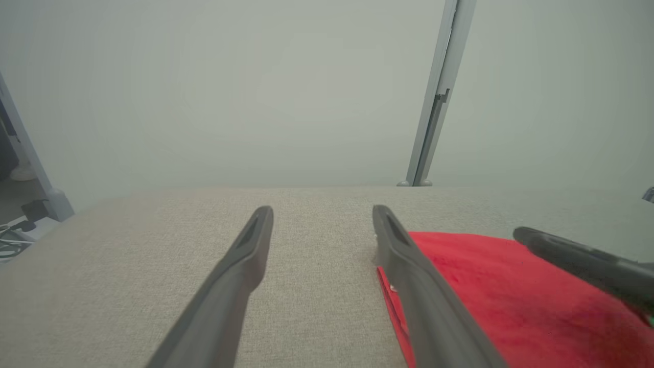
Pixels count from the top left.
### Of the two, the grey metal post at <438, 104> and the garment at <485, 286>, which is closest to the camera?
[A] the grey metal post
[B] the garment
[B]

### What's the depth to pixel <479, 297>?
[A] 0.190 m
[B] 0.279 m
[A]

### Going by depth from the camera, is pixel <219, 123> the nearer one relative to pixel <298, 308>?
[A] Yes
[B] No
[B]

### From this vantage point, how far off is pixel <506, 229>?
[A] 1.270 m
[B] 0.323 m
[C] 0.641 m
[B]

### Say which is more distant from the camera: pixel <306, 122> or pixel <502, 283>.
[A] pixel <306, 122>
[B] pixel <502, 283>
[A]

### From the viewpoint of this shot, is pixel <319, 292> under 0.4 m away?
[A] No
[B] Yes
[B]

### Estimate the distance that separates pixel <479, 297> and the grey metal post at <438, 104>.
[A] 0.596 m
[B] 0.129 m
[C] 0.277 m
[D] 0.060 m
[A]

